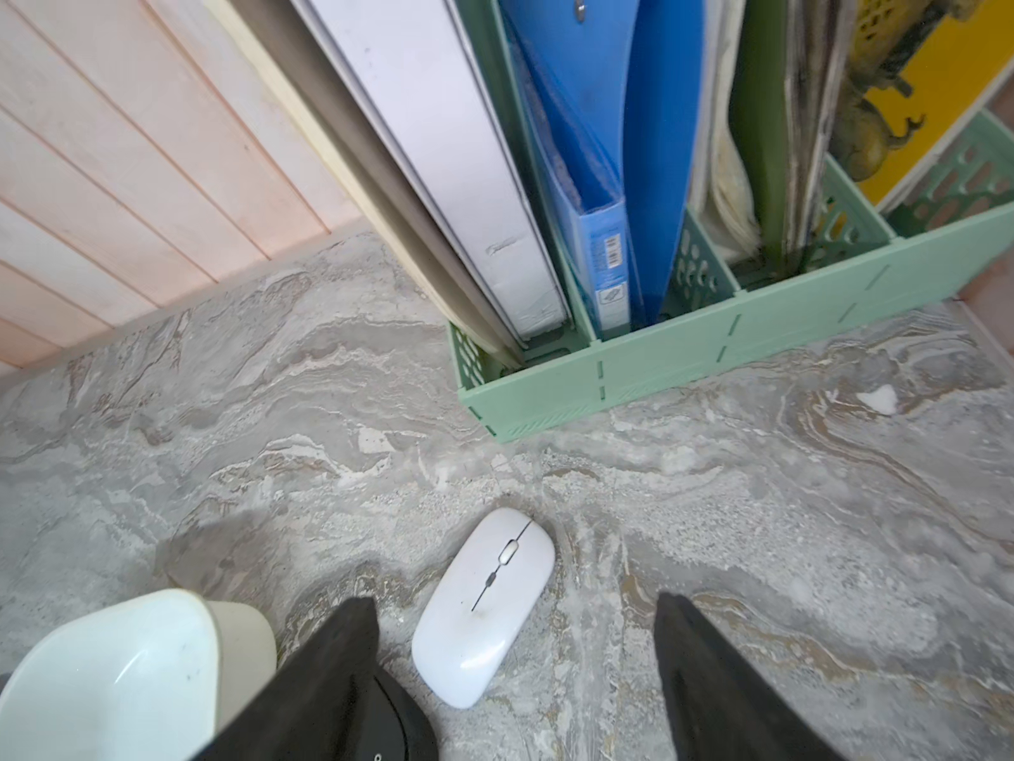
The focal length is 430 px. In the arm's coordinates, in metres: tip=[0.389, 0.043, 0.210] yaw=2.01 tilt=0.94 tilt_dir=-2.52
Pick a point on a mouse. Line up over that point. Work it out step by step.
Mouse: at (490, 588)
Where the gripper would land: (598, 605)
Gap right in the image ~ -0.064 m
Gap up in the image ~ 0.009 m
Image right, in the arm's axes = (cos(yaw), sin(yaw)) = (cos(2.01), sin(2.01)) = (-0.425, 0.905)
Image up, in the arm's axes = (-sin(yaw), cos(yaw)) = (-0.905, -0.425)
Move = gap right * image right + gap up * image up = -0.064 * (-0.425, 0.905) + 0.009 * (-0.905, -0.425) = (0.019, -0.062) m
Target = tip + move = (0.389, 0.043) + (0.019, -0.062) = (0.408, -0.019) m
Distance to move = sqrt(0.019**2 + (-0.062)**2) = 0.065 m
Lined up before moving (within 0.02 m)? 0.065 >= 0.02, so no
